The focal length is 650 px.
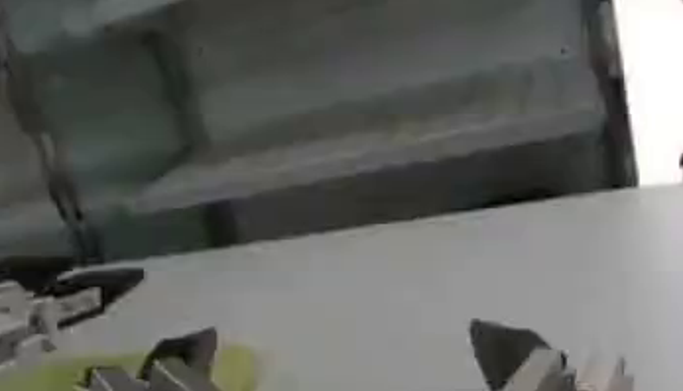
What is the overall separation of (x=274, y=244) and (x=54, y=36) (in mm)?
815

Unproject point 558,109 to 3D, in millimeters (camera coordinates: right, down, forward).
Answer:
(331, -132, 1005)

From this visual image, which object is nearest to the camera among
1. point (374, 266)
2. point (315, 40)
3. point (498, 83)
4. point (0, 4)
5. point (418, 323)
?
point (418, 323)

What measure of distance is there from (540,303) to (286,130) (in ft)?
3.528

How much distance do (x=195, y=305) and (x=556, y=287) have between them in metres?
0.304

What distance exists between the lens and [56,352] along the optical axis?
55.7 cm

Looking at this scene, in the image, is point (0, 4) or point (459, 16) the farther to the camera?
point (459, 16)

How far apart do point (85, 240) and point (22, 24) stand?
40.6 cm

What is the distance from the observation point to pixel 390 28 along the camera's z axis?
137.5 cm

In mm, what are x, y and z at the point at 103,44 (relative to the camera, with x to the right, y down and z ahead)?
(-492, -312, 1339)

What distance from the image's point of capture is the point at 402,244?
21.90 inches

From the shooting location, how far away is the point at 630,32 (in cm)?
125.8

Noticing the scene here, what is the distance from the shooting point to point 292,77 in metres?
1.479

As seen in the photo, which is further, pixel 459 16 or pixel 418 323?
pixel 459 16

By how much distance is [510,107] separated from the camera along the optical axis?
3.587 ft

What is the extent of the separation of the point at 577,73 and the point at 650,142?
0.280 meters

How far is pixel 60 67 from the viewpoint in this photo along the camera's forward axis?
1.219 meters

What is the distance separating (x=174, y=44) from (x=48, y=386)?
45.48 inches

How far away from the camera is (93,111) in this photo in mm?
1283

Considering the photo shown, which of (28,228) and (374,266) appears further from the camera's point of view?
(28,228)

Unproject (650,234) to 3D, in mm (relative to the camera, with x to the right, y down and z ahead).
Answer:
(214, 27, 452)

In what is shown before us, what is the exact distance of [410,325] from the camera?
432 mm

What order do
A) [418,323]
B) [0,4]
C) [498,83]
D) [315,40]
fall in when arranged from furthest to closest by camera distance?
1. [315,40]
2. [498,83]
3. [0,4]
4. [418,323]
